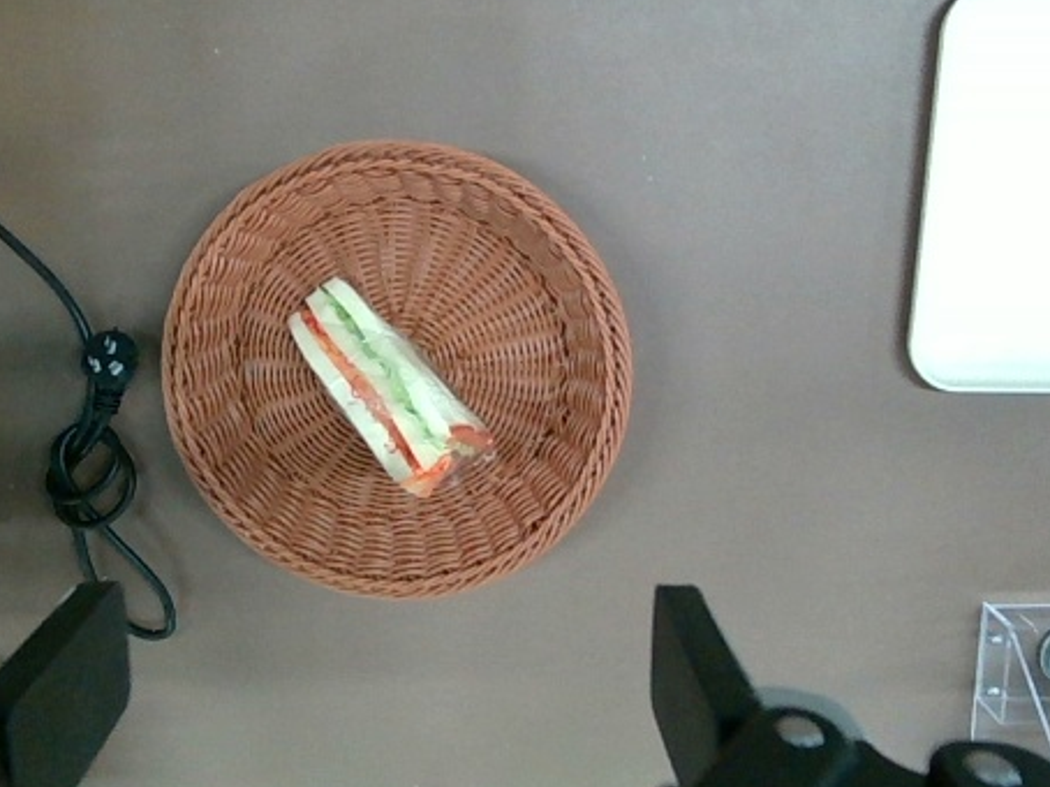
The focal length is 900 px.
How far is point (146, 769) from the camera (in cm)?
67.1
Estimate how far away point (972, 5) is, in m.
0.561
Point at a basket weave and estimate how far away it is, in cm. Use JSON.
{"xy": [454, 248], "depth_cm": 58.1}
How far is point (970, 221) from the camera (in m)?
0.585
